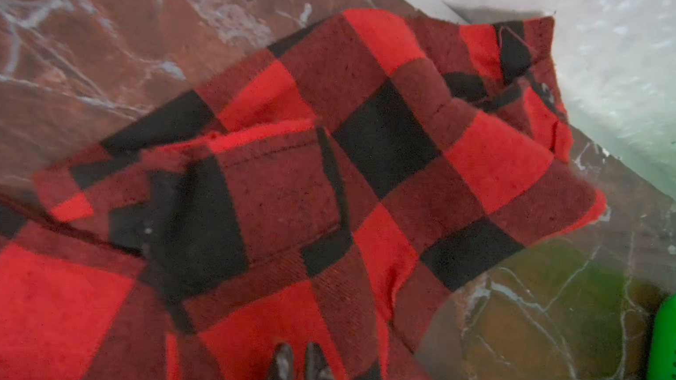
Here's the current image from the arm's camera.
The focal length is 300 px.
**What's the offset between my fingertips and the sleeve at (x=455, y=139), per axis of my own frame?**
6.7 centimetres to the right, then 4.9 centimetres up, then 5.4 centimetres forward

